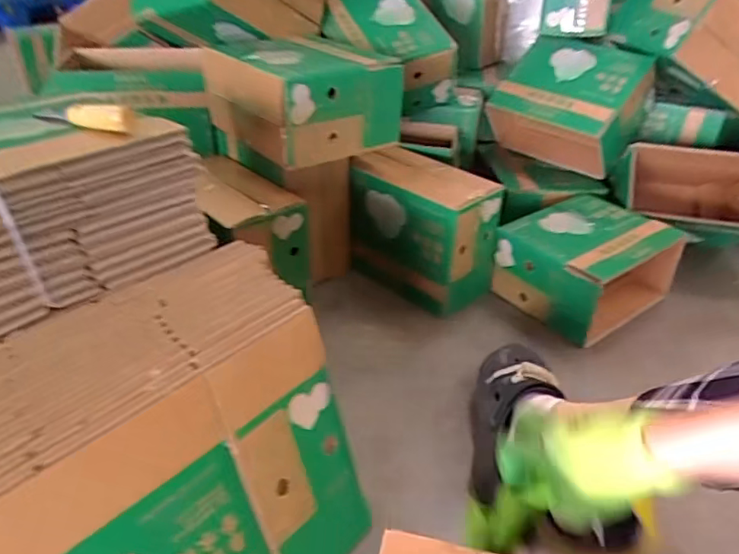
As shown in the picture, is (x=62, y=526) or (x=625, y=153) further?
(x=625, y=153)

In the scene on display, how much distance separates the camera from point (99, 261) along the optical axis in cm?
55.6

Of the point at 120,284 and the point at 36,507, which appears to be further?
the point at 120,284

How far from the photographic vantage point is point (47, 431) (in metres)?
0.424

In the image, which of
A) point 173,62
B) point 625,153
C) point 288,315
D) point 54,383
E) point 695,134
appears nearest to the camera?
point 54,383

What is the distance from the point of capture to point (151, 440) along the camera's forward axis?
1.466 ft

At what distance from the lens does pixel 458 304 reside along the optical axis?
3.232 feet

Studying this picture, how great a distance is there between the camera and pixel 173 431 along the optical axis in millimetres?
461

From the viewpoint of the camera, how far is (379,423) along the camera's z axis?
2.545 ft

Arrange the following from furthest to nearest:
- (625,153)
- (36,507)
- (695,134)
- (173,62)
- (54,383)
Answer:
1. (695,134)
2. (625,153)
3. (173,62)
4. (54,383)
5. (36,507)

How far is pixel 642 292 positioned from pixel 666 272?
2.60 inches

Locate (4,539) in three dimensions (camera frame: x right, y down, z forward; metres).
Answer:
(-0.248, 0.178, 0.378)

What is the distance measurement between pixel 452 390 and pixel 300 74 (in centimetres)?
51.3

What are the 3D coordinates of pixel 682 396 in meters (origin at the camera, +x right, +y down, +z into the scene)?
(0.300, 0.115, 0.533)

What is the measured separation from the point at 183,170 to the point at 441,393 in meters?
0.490

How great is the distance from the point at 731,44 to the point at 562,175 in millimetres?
408

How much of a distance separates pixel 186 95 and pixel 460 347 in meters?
0.653

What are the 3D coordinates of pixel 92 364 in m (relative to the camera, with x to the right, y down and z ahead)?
(-0.242, 0.077, 0.485)

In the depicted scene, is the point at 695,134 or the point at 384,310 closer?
the point at 384,310

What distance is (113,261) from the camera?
1.857ft

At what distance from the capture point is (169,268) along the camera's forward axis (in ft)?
1.983

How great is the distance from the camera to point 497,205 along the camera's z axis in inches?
37.00

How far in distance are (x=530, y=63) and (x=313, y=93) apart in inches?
25.28
